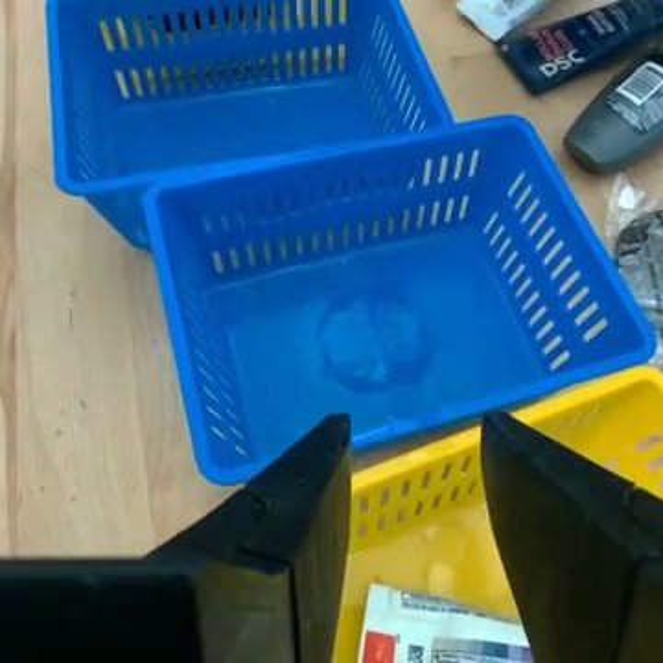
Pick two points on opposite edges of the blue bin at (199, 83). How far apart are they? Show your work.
Actual span ≈ 15.1 cm
Edge pixels: (54, 123), (450, 123)
Span in pixels = 450 - 54 = 396 px
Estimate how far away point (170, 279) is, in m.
0.194
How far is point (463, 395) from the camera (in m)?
0.242
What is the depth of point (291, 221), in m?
0.242
